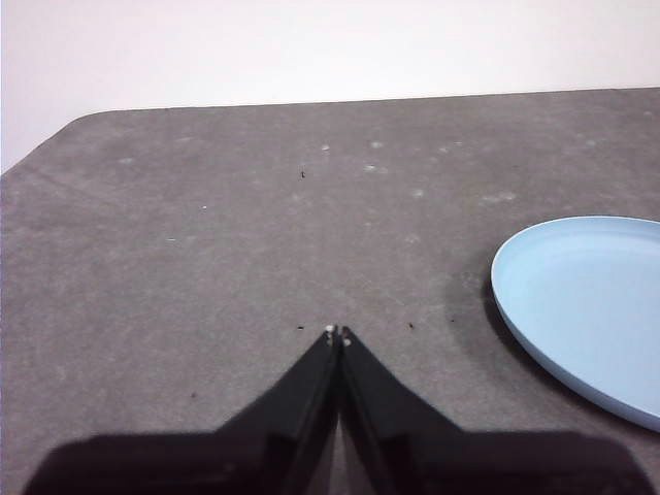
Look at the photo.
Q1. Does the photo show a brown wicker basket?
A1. nope

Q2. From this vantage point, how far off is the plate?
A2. 314 millimetres

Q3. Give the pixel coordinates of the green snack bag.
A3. green snack bag not found

